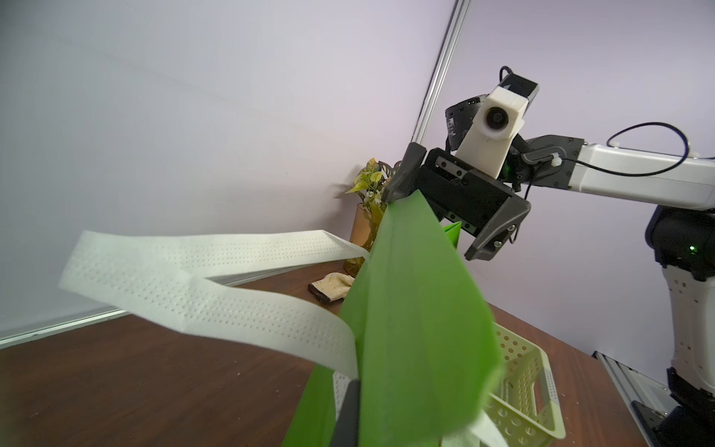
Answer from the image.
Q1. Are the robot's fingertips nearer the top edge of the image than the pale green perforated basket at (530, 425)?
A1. Yes.

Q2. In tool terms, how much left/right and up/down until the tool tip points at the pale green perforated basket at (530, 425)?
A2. 19.2cm right; 21.0cm down.

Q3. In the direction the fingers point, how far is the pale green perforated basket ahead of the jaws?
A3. Roughly 10.0cm.

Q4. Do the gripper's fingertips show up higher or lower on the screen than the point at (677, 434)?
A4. Higher.

